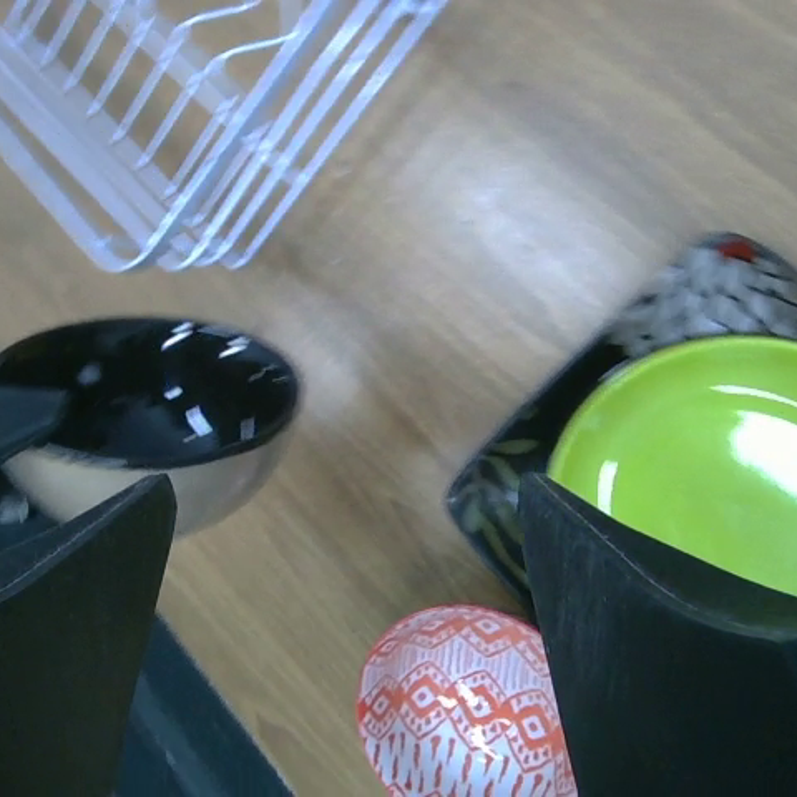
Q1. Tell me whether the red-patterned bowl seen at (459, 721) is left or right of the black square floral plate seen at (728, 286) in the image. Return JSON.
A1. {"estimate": "left"}

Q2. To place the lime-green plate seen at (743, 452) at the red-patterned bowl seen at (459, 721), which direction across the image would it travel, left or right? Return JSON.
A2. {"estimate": "left"}

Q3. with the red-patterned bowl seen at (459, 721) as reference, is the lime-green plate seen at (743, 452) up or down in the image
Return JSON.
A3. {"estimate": "up"}

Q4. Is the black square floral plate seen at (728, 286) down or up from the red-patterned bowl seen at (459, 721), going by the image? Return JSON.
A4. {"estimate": "up"}

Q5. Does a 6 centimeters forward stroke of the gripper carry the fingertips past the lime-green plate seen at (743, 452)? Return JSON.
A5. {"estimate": false}

